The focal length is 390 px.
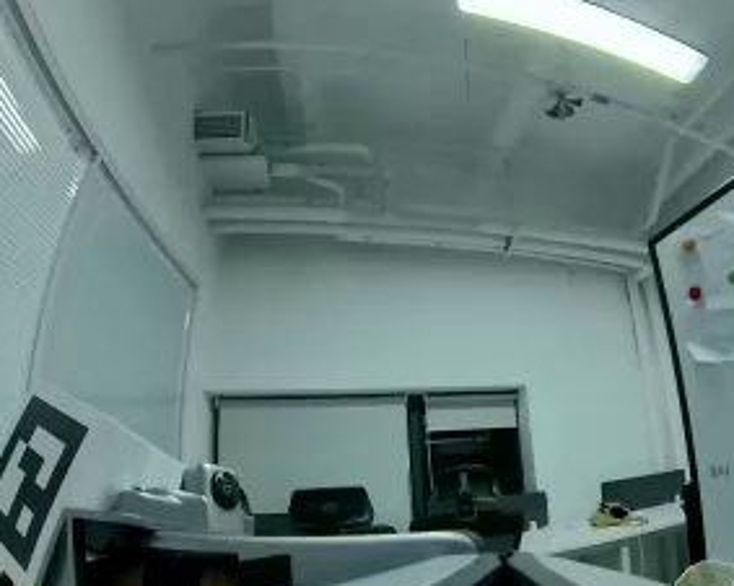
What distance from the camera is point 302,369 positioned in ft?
8.766

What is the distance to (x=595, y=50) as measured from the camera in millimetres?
2009

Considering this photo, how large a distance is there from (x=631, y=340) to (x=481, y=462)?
164.6 cm

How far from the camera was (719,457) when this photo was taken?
0.483 metres

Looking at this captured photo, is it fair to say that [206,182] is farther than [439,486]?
Yes

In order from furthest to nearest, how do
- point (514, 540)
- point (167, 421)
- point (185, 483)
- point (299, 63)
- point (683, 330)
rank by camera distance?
point (299, 63)
point (167, 421)
point (514, 540)
point (683, 330)
point (185, 483)

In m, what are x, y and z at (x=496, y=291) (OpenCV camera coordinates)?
(0.962, -0.028, 2.873)

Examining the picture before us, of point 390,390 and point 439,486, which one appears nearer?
point 439,486

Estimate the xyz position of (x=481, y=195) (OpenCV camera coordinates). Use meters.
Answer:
(0.892, -0.821, 3.142)

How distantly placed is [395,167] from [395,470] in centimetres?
225.4

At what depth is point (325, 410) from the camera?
102.52 inches

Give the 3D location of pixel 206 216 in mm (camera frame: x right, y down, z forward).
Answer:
(-1042, -497, 2661)

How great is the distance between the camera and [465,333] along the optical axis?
2.750 metres

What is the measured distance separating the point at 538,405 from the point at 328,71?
2675 millimetres

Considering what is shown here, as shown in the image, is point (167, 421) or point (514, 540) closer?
point (514, 540)

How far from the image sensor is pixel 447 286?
2.890 m

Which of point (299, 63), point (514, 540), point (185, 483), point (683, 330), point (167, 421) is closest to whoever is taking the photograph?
point (185, 483)

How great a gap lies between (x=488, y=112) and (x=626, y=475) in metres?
2.872

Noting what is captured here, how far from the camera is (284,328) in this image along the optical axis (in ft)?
9.133

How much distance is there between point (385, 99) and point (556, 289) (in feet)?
6.229

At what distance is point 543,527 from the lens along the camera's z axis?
2031 mm

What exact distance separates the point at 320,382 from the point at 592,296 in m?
2.236

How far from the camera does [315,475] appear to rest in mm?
2425
